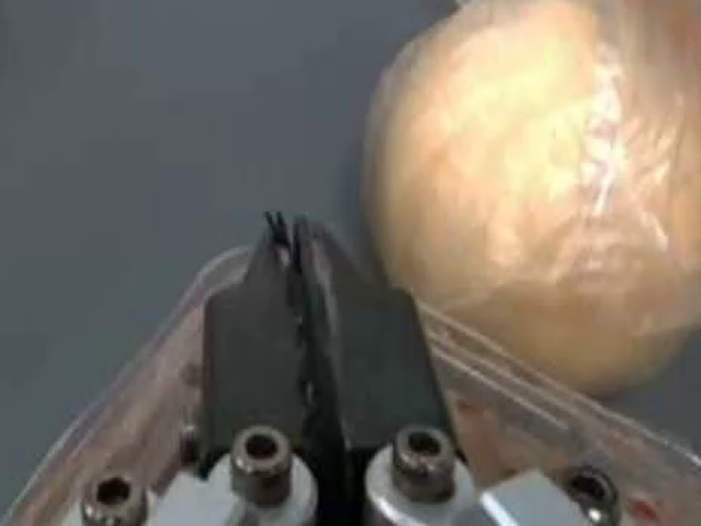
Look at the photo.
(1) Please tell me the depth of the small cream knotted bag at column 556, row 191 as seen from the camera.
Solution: roughly 15.8 centimetres
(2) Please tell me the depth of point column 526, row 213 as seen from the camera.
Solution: roughly 15.8 centimetres
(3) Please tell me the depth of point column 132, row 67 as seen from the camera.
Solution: roughly 24.9 centimetres
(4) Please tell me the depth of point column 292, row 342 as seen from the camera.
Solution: roughly 11.5 centimetres
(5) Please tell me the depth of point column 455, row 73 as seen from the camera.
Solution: roughly 16.9 centimetres
